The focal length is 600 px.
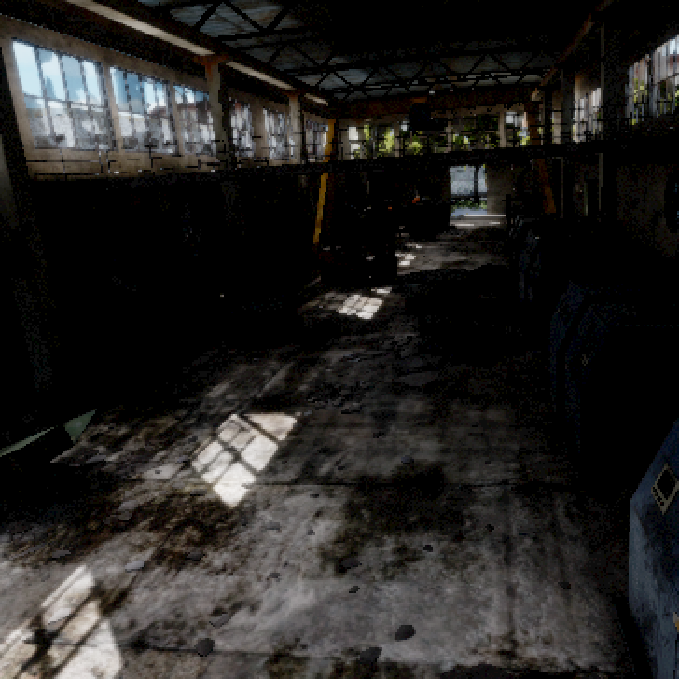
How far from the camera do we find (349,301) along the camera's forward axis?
60.4 feet

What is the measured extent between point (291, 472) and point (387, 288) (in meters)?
12.7

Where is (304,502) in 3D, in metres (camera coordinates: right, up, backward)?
(-0.38, -1.94, -7.18)

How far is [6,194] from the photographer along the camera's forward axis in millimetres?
11203

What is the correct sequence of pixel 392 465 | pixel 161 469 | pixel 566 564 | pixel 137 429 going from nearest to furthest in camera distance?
pixel 566 564 < pixel 392 465 < pixel 161 469 < pixel 137 429

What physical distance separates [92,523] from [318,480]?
8.76ft

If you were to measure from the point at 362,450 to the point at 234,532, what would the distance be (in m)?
2.27

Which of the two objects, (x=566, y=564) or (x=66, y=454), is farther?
(x=66, y=454)

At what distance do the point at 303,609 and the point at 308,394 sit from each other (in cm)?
543

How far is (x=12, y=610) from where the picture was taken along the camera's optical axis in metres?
5.91

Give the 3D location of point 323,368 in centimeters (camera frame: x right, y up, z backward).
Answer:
(-28, -59, -1215)

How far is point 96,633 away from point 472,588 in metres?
3.35

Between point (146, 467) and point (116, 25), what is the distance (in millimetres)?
16743

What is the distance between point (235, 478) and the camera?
7975 millimetres

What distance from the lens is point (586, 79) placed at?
35.7 meters

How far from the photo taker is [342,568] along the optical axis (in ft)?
19.4

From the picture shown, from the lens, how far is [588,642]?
462 centimetres

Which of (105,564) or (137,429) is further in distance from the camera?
(137,429)

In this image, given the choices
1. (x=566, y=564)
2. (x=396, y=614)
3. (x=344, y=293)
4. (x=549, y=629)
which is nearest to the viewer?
(x=549, y=629)

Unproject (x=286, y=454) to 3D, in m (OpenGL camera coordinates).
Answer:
(-0.72, -1.62, -8.51)

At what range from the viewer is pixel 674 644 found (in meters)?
3.62

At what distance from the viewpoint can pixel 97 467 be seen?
874cm

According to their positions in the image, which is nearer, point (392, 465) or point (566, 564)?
point (566, 564)
